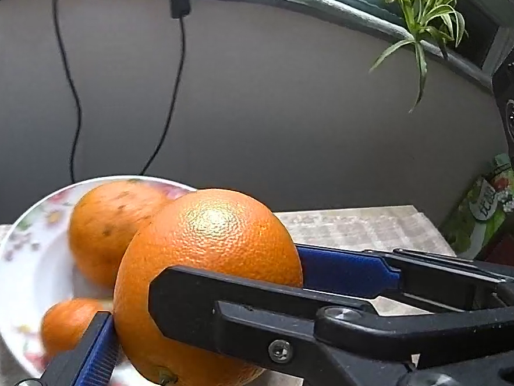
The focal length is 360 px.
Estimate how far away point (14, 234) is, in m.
0.204
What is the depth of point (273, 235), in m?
0.107
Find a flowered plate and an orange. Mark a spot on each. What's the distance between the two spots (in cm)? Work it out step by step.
Flowered plate: at (35, 272), depth ≈ 20.3 cm
Orange: at (109, 214), depth ≈ 19.4 cm
Difference across the image ≈ 6.3 cm
Depth difference = 20.3 − 19.4 = 0.9 cm
Total distance = √(difference across the image² + depth difference²) = √(6.3² + 0.9²) = 6.4 cm
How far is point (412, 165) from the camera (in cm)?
53.8
